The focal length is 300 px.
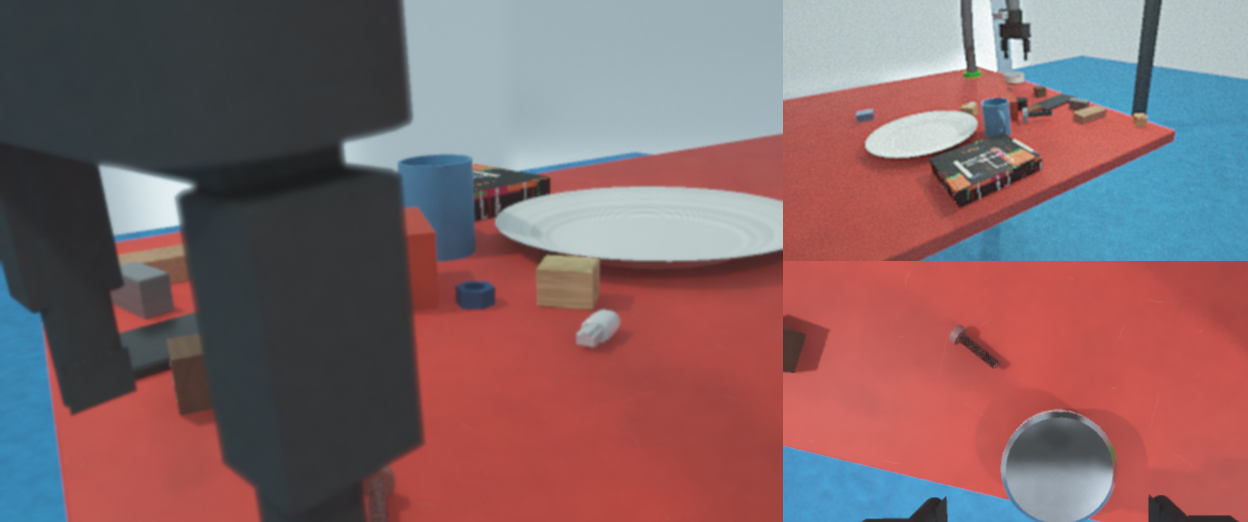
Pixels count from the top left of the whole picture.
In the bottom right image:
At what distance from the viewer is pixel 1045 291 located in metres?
0.248

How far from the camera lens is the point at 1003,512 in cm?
115.4

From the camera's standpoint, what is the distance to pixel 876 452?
0.262 meters

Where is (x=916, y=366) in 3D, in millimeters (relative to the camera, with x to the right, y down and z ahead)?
(-79, -19, 259)

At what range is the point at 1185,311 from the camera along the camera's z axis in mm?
236

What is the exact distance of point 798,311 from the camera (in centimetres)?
27.0

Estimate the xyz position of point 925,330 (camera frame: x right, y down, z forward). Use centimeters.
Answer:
(-7.2, -4.9, 25.9)

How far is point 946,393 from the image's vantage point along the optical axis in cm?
25.6

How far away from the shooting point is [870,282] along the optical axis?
0.865 ft

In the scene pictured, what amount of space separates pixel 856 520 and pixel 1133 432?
51.01 inches

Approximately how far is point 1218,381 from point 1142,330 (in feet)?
0.243

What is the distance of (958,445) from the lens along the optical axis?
255 millimetres

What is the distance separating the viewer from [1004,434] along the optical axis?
251 millimetres

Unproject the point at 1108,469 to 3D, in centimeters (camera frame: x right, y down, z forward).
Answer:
(6.7, 5.6, 20.7)
